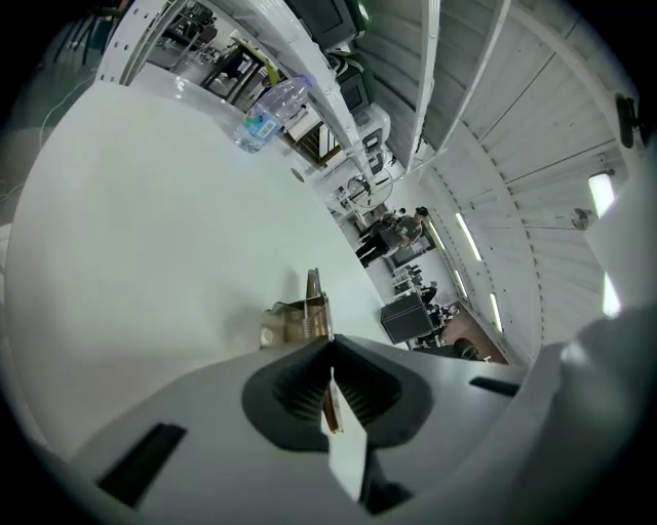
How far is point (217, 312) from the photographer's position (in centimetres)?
9.9

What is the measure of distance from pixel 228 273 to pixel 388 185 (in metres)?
1.858

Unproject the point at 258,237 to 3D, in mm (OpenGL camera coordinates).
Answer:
(-87, 30, -179)

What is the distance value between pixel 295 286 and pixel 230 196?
143mm

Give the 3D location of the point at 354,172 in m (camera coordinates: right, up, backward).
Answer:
(0.315, 1.113, -1.757)

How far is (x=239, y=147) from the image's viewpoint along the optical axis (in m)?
0.241

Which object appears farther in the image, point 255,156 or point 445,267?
point 445,267

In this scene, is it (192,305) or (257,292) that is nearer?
(192,305)

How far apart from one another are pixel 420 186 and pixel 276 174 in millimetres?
5357

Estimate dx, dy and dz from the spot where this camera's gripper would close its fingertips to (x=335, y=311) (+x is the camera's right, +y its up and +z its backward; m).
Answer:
(0.001, -0.026, -0.133)

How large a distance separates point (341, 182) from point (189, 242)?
199.5 centimetres

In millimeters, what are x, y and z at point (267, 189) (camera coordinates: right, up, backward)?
(-111, 132, -253)

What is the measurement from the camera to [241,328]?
0.109m

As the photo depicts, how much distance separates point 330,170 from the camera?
5.659 ft

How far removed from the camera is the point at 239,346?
0.328ft

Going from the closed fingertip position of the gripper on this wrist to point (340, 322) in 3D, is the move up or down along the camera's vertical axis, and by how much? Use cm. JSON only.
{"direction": "down", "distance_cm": 4.3}

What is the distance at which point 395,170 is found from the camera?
4.243 metres

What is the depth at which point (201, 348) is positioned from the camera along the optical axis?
7.7cm

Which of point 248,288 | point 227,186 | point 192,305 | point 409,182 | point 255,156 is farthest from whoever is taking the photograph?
point 409,182

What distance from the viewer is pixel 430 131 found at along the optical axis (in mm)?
1094

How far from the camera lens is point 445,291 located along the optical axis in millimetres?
4763

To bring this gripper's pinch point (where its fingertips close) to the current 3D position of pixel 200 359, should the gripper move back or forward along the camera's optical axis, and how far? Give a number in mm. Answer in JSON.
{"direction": "back", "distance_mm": 38}

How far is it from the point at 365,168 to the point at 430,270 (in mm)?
5254

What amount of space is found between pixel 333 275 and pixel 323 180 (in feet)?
5.216

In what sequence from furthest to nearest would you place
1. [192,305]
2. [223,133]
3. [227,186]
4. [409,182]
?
[409,182]
[223,133]
[227,186]
[192,305]

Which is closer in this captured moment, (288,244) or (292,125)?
(288,244)

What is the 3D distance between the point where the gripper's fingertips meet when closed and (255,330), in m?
0.071
